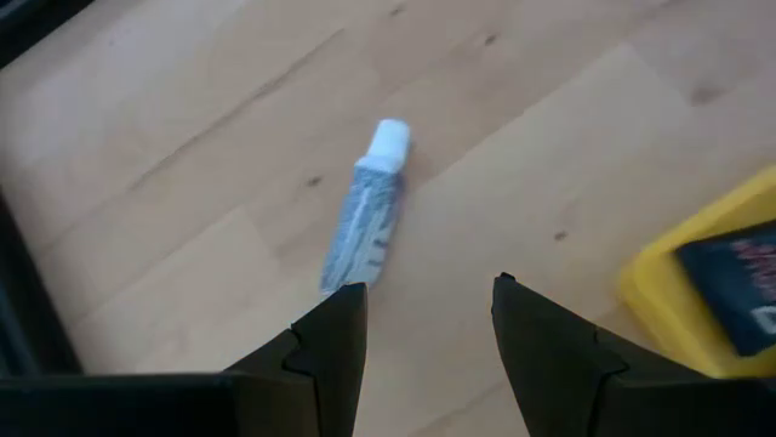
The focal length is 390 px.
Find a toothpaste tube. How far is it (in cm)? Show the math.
Pixel: (370, 206)
Opposite edges: (344, 202), (395, 218)
Span in the image = sqrt((395 - 344)**2 + (218 - 202)**2) = 53 px
True span ~ 2.4 cm
Distance = focal length * true span / span in the image = 390 * 2.4 / 53 = 17.7 cm
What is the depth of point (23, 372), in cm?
18.1
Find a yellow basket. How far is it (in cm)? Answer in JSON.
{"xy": [658, 293], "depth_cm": 16.3}
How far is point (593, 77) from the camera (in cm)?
18.6
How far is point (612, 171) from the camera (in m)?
0.177
